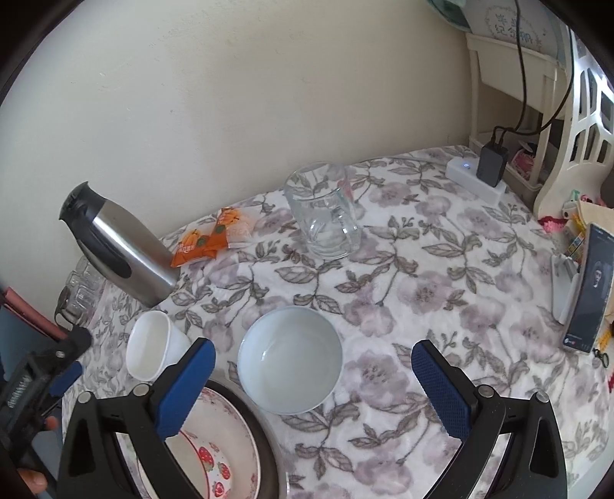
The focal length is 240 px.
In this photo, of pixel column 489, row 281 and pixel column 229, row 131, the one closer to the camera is pixel column 489, row 281.
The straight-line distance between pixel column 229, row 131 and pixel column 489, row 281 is 50.6 centimetres.
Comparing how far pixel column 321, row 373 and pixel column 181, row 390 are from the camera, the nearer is pixel column 181, row 390.
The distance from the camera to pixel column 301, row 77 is 32.1 centimetres.
